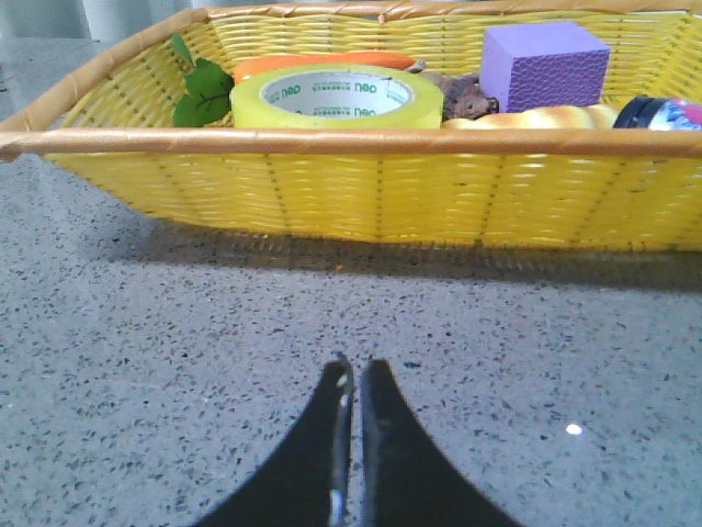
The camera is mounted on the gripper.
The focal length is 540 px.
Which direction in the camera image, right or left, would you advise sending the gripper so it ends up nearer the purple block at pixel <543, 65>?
Right.
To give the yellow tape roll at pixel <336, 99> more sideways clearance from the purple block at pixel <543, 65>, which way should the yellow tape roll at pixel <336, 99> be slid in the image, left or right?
Left.
